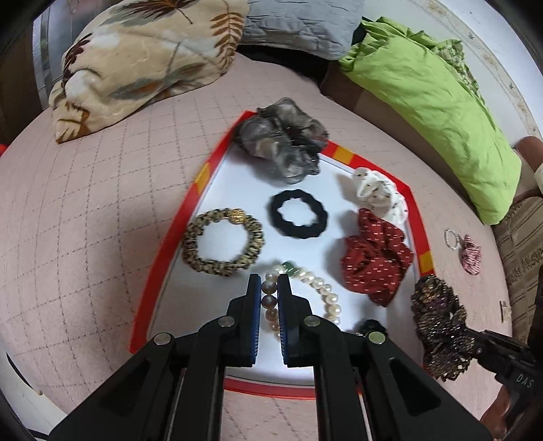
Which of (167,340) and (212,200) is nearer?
(167,340)

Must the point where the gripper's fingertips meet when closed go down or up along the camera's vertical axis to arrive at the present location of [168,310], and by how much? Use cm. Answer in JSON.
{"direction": "down", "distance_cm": 2.2}

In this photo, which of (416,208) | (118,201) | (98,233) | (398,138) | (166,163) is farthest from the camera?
(398,138)

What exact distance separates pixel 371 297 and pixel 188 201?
176 mm

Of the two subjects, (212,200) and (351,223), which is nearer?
(212,200)

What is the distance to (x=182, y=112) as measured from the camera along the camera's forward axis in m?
0.244

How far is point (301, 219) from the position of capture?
19.2cm

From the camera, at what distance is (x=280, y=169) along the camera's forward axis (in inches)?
7.15

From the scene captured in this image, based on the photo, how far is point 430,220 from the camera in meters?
0.297

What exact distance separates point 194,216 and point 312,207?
11.1cm

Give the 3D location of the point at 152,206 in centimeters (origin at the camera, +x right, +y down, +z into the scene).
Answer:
(-10.1, -1.8, 16.1)

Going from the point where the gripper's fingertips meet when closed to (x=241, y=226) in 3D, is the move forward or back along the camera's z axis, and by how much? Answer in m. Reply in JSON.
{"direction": "forward", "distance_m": 0.038}

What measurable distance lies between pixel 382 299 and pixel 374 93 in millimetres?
456

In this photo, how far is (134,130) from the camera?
20.3cm

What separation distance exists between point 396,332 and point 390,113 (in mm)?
517

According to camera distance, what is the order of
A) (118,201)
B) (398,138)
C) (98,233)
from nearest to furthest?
(98,233) < (118,201) < (398,138)

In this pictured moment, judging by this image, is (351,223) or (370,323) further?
(351,223)

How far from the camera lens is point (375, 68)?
1.020 feet

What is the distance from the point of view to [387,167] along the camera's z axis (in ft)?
1.075

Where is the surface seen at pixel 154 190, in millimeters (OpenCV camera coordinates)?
(-106, -34, 169)

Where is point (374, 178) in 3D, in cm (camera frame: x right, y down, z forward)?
(11.4, -5.3, 20.3)

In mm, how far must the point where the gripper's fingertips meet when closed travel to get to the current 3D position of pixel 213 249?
51

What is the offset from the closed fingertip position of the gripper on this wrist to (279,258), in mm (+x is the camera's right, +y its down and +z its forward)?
(8, -10, 35)

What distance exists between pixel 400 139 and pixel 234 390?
627 millimetres

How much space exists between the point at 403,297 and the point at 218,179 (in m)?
0.229

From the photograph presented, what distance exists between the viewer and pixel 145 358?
53 mm

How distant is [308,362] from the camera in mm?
67
